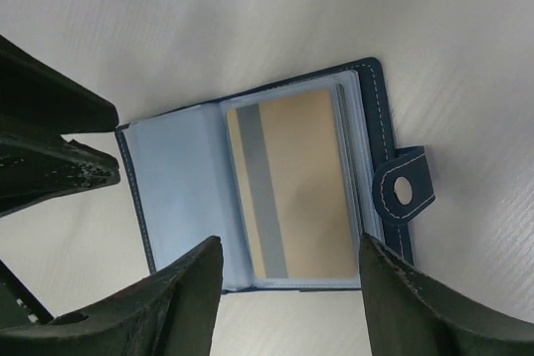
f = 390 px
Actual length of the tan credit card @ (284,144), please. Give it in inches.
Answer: 3.4 in
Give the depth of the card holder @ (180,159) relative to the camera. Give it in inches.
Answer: 8.2 in
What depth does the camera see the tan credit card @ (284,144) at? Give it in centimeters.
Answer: 18.1 cm
